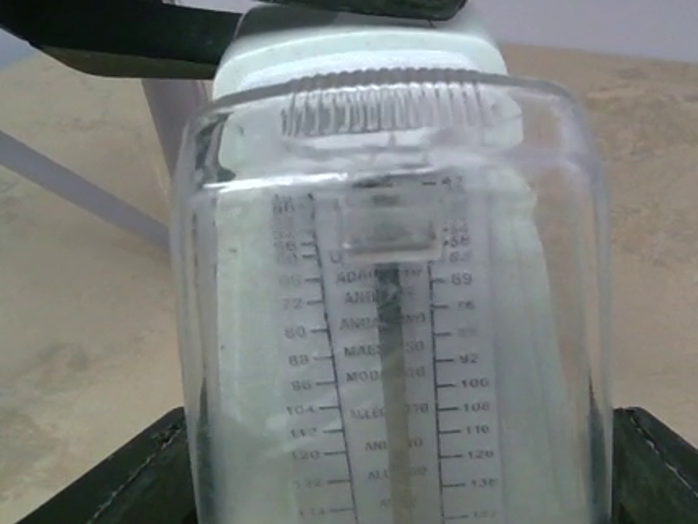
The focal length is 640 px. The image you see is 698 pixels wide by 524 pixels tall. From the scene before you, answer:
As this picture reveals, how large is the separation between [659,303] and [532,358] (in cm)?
27.1

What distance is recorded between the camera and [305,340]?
0.074 metres

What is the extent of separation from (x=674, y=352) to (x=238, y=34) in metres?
0.267

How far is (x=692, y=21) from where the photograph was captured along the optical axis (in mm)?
519

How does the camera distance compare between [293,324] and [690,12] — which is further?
[690,12]

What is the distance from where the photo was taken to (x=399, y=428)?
76mm

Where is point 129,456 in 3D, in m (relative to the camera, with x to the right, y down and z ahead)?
(-0.025, 0.023, 0.078)

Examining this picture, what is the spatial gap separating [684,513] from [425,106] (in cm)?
5.0

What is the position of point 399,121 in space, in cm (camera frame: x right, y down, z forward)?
(0.6, -1.6, 7.0)

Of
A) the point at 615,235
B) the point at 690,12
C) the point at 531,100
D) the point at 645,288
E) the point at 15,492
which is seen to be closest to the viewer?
the point at 531,100

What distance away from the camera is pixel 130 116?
549 millimetres

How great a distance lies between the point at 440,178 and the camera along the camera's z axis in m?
0.070

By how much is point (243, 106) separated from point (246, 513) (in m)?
0.049

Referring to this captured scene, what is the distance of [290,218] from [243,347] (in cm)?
1.6

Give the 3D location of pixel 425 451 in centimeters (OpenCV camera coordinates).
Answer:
(0.9, 2.2, 7.6)

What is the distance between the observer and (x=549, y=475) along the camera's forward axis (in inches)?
3.08

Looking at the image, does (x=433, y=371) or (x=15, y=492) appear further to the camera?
(x=15, y=492)

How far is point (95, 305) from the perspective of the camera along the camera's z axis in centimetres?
35.6

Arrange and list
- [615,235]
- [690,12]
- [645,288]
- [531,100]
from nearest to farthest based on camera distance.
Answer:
[531,100], [645,288], [615,235], [690,12]

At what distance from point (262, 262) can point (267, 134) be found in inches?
0.57

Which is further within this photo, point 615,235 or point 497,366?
point 615,235

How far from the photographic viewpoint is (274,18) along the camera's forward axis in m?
0.088

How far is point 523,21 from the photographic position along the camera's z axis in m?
0.591
